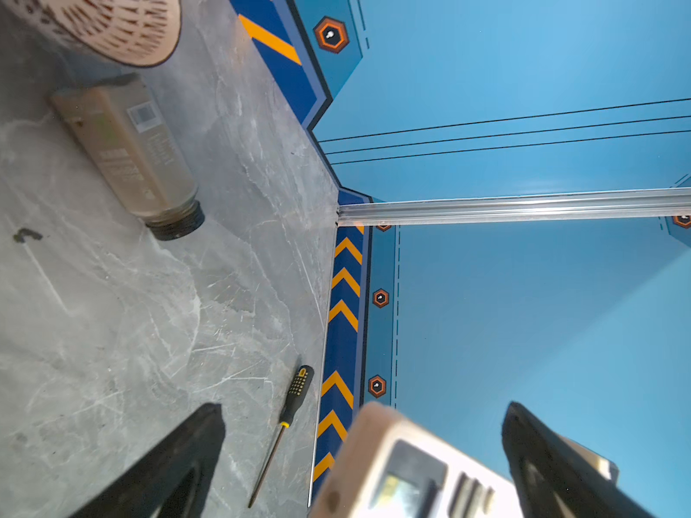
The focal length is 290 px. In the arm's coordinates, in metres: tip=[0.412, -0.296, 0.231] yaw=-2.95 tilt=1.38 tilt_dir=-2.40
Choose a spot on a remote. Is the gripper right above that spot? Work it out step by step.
Remote: pixel (407, 475)
Spot straight below the gripper: (360, 421)
Error right in the picture: about 0.001 m
Error up in the picture: about -0.015 m
Picture right, in the arm's axes = (cos(yaw), sin(yaw)) = (cos(-2.95), sin(-2.95)) = (-0.982, -0.190)
Picture up, in the arm's axes = (-sin(yaw), cos(yaw)) = (0.190, -0.982)
Move = error right * picture right + error up * picture up = 0.001 * (-0.982, -0.190) + (-0.015) * (0.190, -0.982) = (-0.004, 0.015) m
Goal = tip + move = (0.412, -0.296) + (-0.004, 0.015) = (0.408, -0.281) m
Distance to move = sqrt((-0.004)^2 + 0.015^2) = 0.016 m
Lined up (within 0.02 m)? 0.016 < 0.02, so yes
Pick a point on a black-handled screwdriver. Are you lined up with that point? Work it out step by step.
Black-handled screwdriver: pixel (292, 393)
Spot straight below the gripper: (360, 421)
Error right in the picture: about 0.359 m (measured in the arm's xy plane; from this camera angle, the point appears left of the landing spot)
Error up in the picture: about -0.132 m (measured in the arm's xy plane; from this camera angle, the point appears above the landing spot)
Picture right, in the arm's axes = (cos(yaw), sin(yaw)) = (cos(-2.95), sin(-2.95)) = (-0.982, -0.190)
Picture up, in the arm's axes = (-sin(yaw), cos(yaw)) = (0.190, -0.982)
Move = error right * picture right + error up * picture up = 0.359 * (-0.982, -0.190) + (-0.132) * (0.190, -0.982) = (-0.378, 0.061) m
Goal = tip + move = (0.412, -0.296) + (-0.378, 0.061) = (0.034, -0.235) m
Distance to move = sqrt((-0.378)^2 + 0.061^2) = 0.383 m
Lined up (within 0.02 m)? 0.383 >= 0.02, so no
